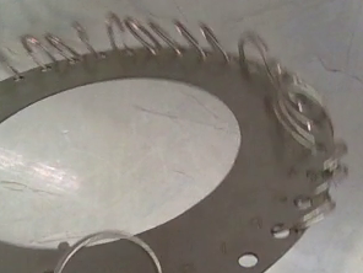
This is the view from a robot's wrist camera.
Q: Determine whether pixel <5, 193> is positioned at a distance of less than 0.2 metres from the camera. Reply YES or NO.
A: NO
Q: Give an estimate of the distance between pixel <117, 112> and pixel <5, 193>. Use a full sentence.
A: Pixel <5, 193> lies at a distance from pixel <117, 112> of about 0.069 metres.
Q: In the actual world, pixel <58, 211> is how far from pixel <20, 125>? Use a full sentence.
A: Pixel <58, 211> and pixel <20, 125> are 0.057 metres apart.
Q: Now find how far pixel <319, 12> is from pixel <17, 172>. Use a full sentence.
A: The actual distance between pixel <17, 172> and pixel <319, 12> is close to 0.190 metres.
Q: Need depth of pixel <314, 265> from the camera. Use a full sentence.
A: The z-distance from the camera to pixel <314, 265> is 0.410 metres.
